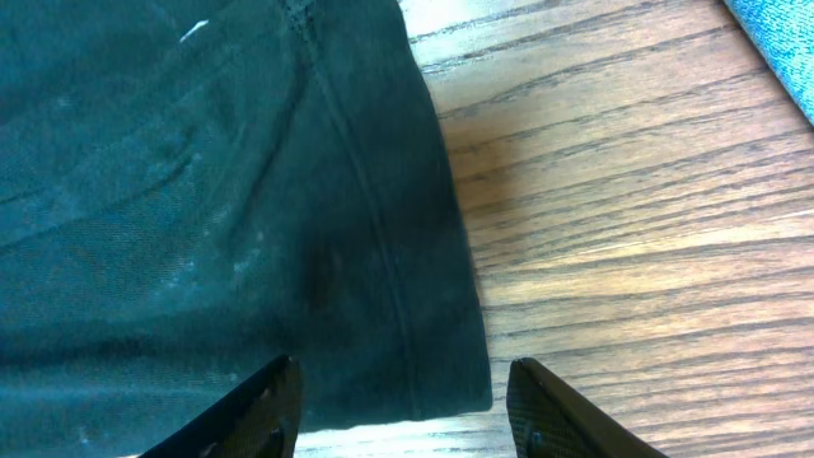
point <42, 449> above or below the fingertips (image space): below
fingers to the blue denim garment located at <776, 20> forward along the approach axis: 3 centimetres
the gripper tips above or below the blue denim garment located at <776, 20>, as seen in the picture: below
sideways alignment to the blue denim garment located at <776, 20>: 8 centimetres to the right
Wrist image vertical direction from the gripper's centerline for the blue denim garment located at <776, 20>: up
